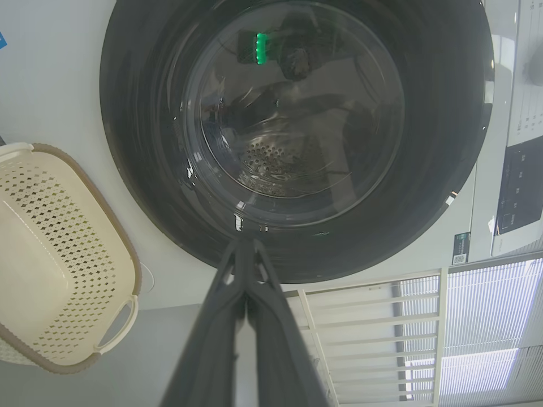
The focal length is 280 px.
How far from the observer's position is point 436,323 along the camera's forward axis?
1.633 metres

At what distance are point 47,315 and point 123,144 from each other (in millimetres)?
321

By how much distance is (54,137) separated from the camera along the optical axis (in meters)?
0.390

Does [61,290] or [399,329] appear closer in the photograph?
[61,290]

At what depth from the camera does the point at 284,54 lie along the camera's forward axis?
338 mm

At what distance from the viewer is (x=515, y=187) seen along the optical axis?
1.299 ft

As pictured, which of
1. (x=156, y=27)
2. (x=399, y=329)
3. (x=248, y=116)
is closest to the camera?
(x=156, y=27)

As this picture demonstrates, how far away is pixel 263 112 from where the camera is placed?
0.381 m

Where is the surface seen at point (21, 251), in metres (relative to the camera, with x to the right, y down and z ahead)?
(-0.405, 0.078, 0.411)

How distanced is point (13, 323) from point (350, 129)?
56.5 centimetres

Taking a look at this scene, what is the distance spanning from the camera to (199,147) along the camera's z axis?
15.53 inches

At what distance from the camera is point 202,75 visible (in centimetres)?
34.8

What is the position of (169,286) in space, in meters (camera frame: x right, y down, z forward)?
(-0.199, 0.166, 0.532)

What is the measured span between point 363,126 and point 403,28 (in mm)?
118

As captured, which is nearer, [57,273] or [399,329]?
[57,273]

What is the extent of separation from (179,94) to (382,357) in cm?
200.7

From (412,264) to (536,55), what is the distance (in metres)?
0.320

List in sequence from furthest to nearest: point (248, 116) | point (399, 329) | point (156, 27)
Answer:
1. point (399, 329)
2. point (248, 116)
3. point (156, 27)

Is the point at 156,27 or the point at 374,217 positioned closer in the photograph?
the point at 156,27

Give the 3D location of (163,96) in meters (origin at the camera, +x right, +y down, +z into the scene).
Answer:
(-0.134, -0.134, 0.333)

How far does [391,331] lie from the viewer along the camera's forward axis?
168.0cm

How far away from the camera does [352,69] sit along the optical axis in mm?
341

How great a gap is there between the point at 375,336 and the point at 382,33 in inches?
70.67
